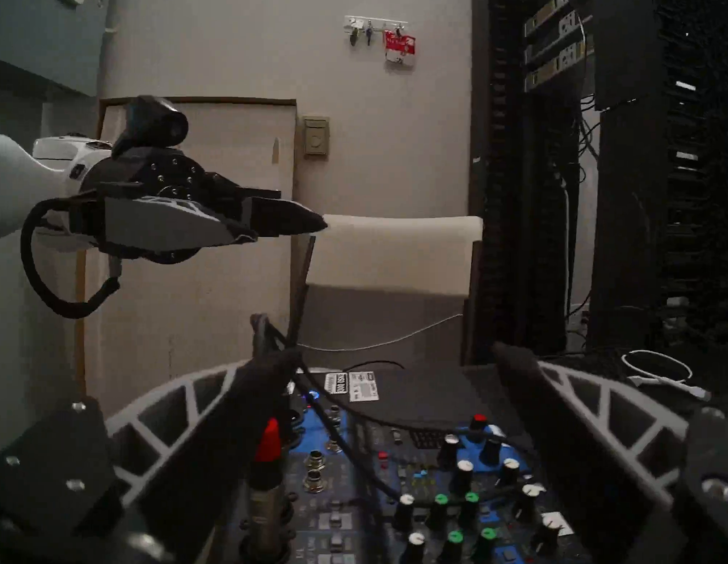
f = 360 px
**Question:** please estimate depth for pixel [632, 177]
Reply in plain English.
**Answer:** The scene depth at pixel [632, 177] is 0.48 m.

**Question:** Locate the audio mixer and estimate the distance from the camera (m). Don't guess: give 'not visible' if it isn't shown.
**Answer:** [403, 503], 0.18 m

**Question:** Quick one: depth of pixel [66, 113]? Reply in plain English.
**Answer:** As far as I can tell, pixel [66, 113] is 0.99 m from the camera.

